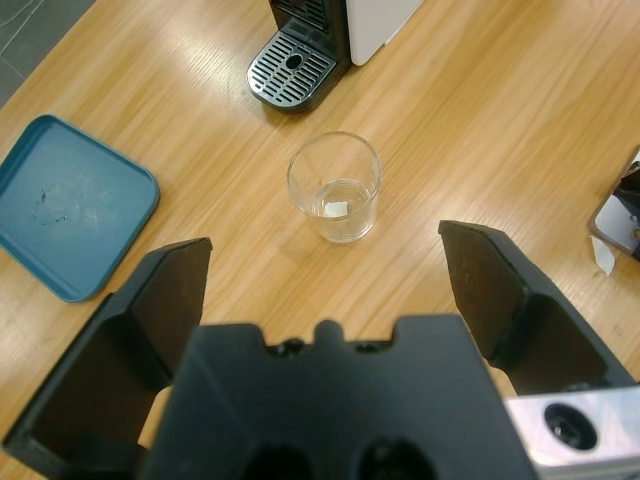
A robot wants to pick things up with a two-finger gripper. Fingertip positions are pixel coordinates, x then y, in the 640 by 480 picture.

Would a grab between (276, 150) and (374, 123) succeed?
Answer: No

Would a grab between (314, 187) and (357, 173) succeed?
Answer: No

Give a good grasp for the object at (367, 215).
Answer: [[285, 194], [388, 165]]

